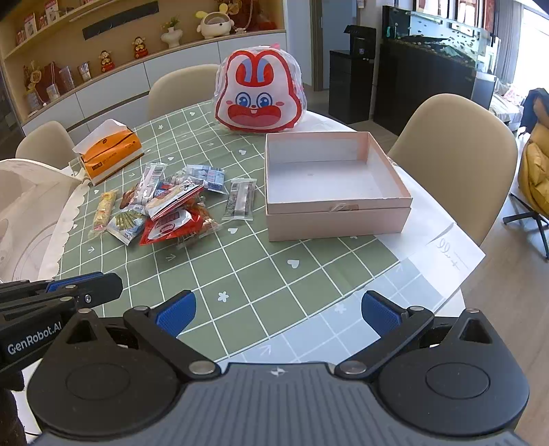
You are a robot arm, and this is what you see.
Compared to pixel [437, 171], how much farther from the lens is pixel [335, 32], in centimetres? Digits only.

166

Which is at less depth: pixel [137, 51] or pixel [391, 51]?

pixel [137, 51]

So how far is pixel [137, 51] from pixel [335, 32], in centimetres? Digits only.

234

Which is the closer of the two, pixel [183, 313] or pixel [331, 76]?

pixel [183, 313]

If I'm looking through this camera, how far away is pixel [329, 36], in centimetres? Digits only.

240

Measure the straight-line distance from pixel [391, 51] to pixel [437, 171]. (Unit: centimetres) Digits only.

182

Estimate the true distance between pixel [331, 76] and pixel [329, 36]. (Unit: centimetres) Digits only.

90

